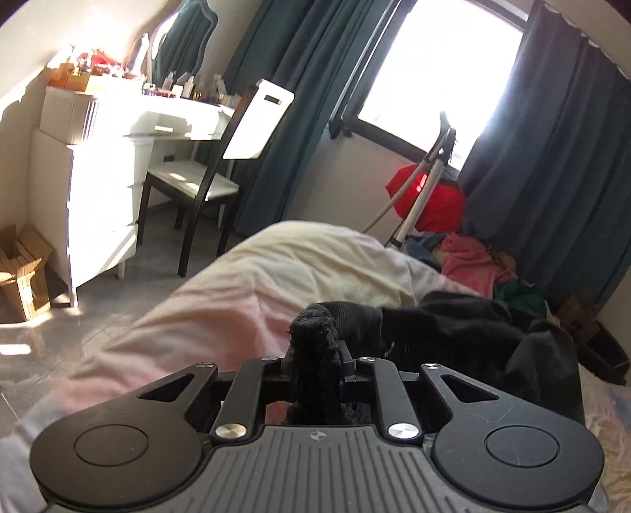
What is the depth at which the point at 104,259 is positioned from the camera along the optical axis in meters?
0.93

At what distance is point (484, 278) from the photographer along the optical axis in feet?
4.38

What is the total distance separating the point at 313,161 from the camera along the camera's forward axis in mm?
1788

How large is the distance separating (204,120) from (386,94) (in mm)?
1166

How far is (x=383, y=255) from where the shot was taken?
59.8 cm

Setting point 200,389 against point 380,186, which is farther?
point 380,186

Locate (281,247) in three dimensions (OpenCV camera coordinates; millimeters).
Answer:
(-64, -48, 506)

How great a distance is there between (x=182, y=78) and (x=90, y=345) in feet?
4.46

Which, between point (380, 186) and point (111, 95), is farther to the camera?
point (380, 186)

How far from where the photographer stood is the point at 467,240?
1.47 m

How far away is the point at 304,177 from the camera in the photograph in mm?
1840

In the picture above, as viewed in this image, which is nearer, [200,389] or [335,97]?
[200,389]

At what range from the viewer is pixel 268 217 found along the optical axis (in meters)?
1.83

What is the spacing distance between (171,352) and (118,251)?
1.03 m

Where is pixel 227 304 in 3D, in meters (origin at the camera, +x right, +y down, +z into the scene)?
(-0.098, 0.031, 0.307)

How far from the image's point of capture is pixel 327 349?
10.7cm

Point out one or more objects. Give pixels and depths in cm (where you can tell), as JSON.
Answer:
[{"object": "white dresser", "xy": [82, 189], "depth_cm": 67.4}, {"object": "ribbed elastic hem", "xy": [359, 327]}, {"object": "cardboard box", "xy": [19, 272]}, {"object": "dark chair", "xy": [213, 173], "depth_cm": 110.7}, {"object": "metal stand", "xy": [426, 191], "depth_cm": 117.2}]

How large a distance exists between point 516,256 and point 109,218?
2125 mm
